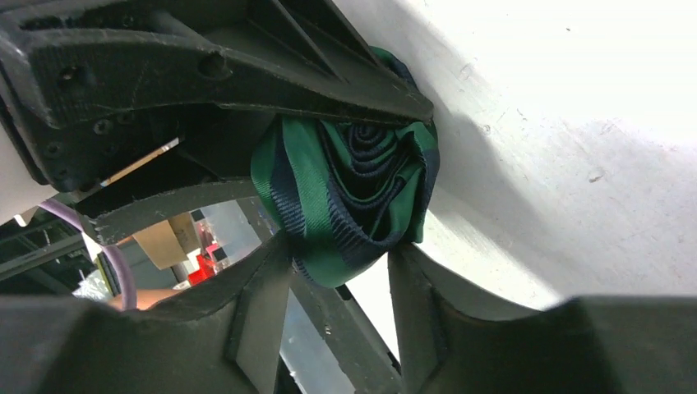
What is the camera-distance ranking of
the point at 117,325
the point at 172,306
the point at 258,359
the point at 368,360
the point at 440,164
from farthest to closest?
the point at 368,360, the point at 440,164, the point at 258,359, the point at 172,306, the point at 117,325

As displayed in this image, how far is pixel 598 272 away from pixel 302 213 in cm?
10.0

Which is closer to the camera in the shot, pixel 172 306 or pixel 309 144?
pixel 172 306

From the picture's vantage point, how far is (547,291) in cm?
13.5

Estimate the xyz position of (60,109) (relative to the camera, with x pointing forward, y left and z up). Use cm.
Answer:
(8.1, 6.6, 2.0)

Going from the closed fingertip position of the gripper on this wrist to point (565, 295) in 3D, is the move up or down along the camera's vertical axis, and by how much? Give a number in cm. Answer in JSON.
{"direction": "down", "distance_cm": 1.8}

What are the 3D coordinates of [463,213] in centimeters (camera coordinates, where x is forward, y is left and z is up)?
(15.5, -5.1, -0.8)

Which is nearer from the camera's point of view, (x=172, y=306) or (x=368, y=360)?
(x=172, y=306)

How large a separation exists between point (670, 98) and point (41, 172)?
0.585ft

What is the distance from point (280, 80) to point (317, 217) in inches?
1.78

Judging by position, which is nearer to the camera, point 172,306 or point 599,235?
point 172,306

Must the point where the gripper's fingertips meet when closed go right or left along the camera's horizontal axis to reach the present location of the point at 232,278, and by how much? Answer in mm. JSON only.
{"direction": "left", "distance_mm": 26}

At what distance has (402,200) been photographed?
131 millimetres

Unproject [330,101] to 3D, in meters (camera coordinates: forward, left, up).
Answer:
(0.113, 0.005, 0.030)

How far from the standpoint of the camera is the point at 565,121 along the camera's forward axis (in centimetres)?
10.5

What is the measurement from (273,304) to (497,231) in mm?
92

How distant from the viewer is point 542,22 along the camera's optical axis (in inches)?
3.90

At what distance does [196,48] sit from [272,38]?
3.9 centimetres

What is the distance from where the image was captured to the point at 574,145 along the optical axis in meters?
0.106

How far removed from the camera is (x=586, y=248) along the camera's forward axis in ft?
0.380

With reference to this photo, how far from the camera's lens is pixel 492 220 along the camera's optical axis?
14.3 centimetres

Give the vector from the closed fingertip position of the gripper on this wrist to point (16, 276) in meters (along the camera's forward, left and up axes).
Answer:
(2.448, 2.421, -0.569)

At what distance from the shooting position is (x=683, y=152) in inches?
3.38

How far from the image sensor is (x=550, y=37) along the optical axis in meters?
0.099

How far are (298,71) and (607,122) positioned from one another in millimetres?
91

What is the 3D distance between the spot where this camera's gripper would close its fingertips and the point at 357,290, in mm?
150

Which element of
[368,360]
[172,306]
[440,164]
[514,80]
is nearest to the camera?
[172,306]
